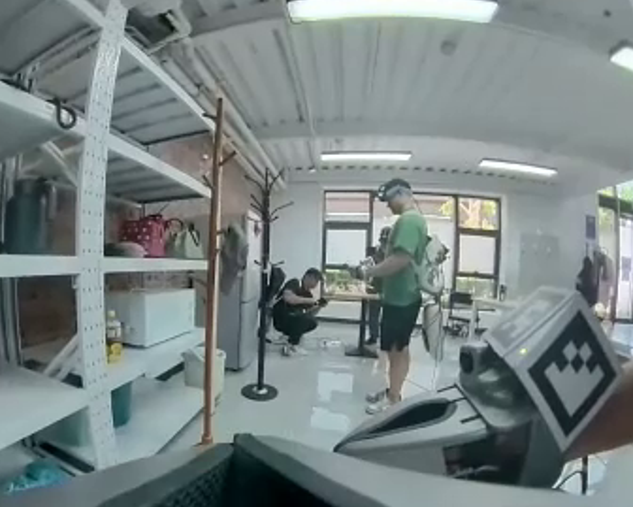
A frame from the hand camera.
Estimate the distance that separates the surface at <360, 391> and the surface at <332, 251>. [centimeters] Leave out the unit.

362.9

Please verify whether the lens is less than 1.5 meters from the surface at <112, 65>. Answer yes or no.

yes

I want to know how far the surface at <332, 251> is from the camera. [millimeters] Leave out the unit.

5752

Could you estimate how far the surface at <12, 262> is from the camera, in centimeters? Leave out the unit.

41.2

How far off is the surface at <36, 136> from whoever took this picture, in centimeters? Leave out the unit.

58.7

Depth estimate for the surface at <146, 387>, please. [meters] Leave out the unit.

1.475

